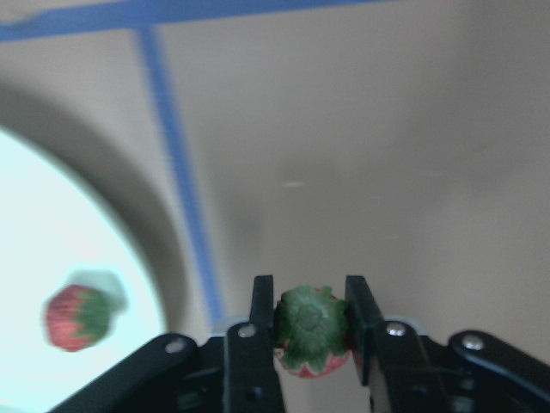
In the real world, how wide is the green leafy cap located at column 311, row 331?
=> about 2.3 centimeters
